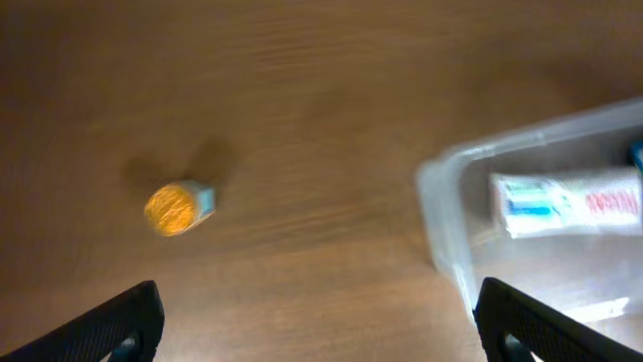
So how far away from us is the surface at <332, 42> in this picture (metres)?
0.318 m
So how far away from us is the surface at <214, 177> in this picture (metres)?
0.318 m
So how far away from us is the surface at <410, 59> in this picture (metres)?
0.319 m
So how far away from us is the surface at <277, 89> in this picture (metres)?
0.318 m
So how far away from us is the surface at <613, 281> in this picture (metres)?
0.323 m
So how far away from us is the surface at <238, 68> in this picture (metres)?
0.318 m
